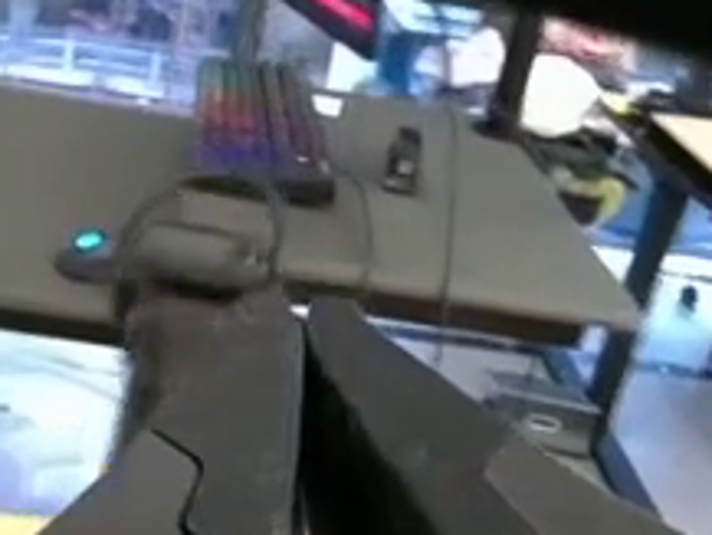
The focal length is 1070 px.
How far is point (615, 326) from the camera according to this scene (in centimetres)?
107.7

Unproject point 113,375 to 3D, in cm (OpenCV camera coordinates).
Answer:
(-59.3, 26.2, 255.4)

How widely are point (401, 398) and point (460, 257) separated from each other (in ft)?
3.418

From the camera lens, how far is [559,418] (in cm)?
276.0

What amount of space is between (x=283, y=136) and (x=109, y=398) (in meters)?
1.418

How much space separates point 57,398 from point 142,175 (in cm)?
128.2

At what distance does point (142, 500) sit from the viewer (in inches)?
2.58

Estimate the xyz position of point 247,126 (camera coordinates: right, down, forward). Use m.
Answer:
(-0.131, -0.169, 1.251)

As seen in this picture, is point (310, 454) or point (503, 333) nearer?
point (310, 454)

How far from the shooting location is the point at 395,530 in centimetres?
7.3

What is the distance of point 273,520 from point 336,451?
2.2 centimetres

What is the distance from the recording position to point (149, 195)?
4.127 feet

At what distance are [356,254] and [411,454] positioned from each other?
3.264ft

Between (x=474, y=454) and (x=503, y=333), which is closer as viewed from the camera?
(x=474, y=454)

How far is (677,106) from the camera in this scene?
8.833 feet

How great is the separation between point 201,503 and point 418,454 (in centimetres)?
1.6

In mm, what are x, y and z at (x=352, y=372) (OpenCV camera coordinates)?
(-1, 8, 89)

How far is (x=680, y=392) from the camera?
3.153 m

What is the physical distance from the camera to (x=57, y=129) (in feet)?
4.572

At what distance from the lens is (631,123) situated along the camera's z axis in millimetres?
2672
